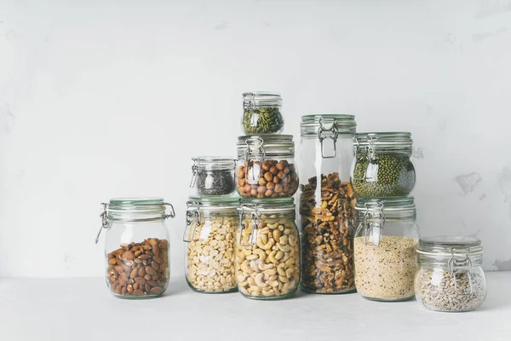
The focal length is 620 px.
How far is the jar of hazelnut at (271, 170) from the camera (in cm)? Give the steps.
Endpoints: (267, 134), (267, 198)
Physical size ≈ 14.0 cm
Size in the image = 198 - 134 = 64 px
Distance from the camera = focal length · physical size / size in the image = 620 · 14.0 / 64 = 135.6 cm
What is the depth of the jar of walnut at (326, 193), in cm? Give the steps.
Endpoints: (327, 114), (326, 294)
Physical size ≈ 40.0 cm
Size in the image = √((327 - 326)² + (294 - 114)²) = 180 px
Distance from the camera = focal length · physical size / size in the image = 620 · 40.0 / 180 = 137.8 cm
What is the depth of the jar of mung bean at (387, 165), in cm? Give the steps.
Endpoints: (383, 132), (383, 198)
Physical size ≈ 13.9 cm
Size in the image = 198 - 132 = 66 px
Distance from the camera = focal length · physical size / size in the image = 620 · 13.9 / 66 = 130.6 cm
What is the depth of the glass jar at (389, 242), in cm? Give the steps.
Endpoints: (386, 198), (386, 301)
Physical size ≈ 21.4 cm
Size in the image = 301 - 198 = 103 px
Distance from the camera = focal length · physical size / size in the image = 620 · 21.4 / 103 = 128.8 cm
